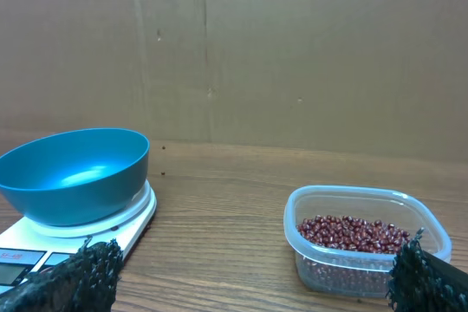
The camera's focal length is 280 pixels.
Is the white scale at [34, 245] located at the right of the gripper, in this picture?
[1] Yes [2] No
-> 2
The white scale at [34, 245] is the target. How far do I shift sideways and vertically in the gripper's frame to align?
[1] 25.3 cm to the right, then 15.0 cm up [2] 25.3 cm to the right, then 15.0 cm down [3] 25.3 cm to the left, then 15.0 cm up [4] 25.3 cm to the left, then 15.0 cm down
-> 4
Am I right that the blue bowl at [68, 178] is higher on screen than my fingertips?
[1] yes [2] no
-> 1
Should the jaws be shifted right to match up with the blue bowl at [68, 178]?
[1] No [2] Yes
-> 1
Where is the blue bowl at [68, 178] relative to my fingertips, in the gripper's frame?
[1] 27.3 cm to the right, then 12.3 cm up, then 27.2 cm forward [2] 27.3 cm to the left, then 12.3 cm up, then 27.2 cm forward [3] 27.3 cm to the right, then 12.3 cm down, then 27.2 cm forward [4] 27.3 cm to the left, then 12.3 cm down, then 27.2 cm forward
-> 4
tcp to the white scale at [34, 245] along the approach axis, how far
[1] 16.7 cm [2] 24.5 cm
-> 1
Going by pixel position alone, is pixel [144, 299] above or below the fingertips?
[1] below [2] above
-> 1
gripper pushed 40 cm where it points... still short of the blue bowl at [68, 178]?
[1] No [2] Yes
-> 1
